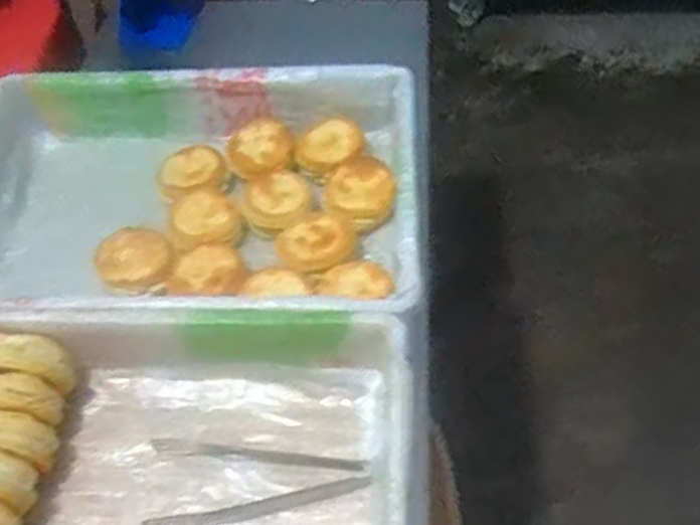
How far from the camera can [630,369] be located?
6.069ft

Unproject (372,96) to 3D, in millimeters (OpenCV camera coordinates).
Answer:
(32, -232, 1015)

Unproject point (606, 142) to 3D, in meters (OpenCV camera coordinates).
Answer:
(0.925, -0.433, 2.622)

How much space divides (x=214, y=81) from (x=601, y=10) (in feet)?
6.38

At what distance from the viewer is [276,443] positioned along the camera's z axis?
79.7 cm

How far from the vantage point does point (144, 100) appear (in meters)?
1.09

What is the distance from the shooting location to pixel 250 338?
807mm

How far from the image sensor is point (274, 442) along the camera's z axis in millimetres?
798

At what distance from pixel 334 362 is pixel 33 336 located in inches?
13.02

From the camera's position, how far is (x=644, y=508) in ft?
5.61

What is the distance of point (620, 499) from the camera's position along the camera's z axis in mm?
1736

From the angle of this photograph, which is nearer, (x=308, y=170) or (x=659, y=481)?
(x=308, y=170)

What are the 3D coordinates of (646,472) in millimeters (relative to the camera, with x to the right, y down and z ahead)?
(709, 502, 1744)

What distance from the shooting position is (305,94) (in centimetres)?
102.9

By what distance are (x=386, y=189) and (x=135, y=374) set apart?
390 mm

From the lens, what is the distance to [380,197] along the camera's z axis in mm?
958

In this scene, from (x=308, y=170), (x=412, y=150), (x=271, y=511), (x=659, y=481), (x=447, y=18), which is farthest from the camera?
(x=447, y=18)

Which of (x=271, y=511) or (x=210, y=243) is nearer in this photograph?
(x=271, y=511)

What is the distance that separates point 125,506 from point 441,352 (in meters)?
1.52

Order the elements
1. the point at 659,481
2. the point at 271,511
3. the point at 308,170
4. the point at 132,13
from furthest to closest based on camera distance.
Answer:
1. the point at 659,481
2. the point at 132,13
3. the point at 308,170
4. the point at 271,511

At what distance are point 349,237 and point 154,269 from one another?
25.5cm

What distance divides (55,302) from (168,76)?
1.321ft

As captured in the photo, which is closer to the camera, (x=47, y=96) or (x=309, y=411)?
(x=309, y=411)
